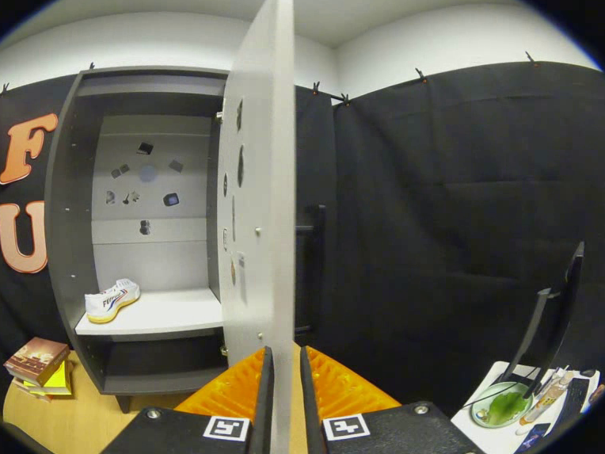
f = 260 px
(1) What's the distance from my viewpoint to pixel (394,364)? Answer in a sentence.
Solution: From where the picture was taken, pixel (394,364) is about 95.9 cm away.
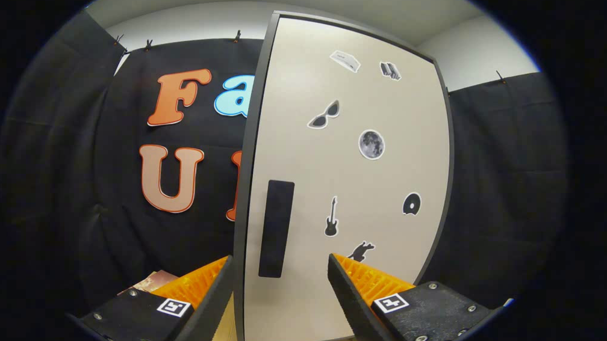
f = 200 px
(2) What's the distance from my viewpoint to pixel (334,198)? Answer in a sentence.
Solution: From where the picture was taken, pixel (334,198) is about 24.2 cm away.
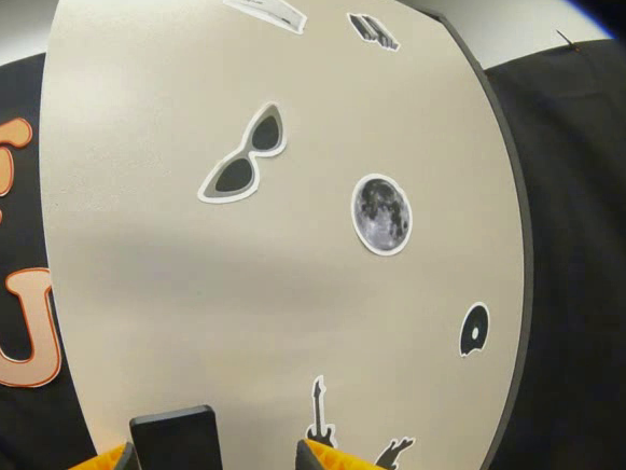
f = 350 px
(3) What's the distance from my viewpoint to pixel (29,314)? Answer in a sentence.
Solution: From where the picture was taken, pixel (29,314) is about 46.1 cm away.
